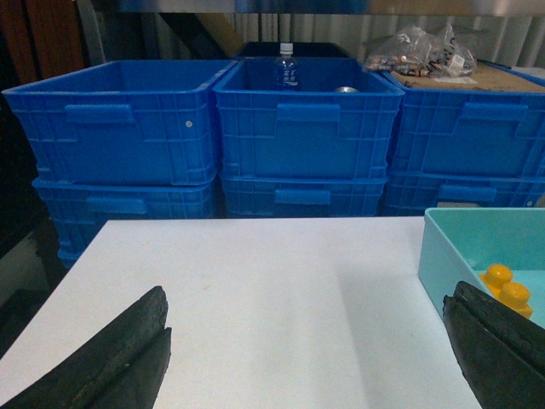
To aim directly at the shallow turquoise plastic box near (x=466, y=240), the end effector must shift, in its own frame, down.
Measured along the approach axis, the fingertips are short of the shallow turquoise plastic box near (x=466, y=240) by 30.2cm.
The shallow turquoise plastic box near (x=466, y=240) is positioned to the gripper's right.
